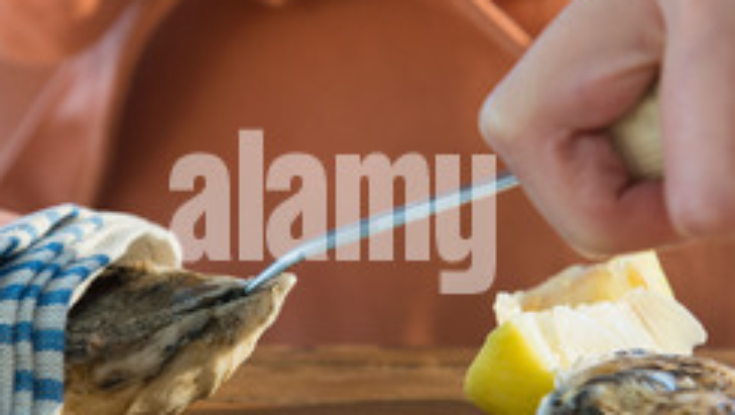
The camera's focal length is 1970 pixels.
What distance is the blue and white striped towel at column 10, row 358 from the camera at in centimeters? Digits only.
41.9
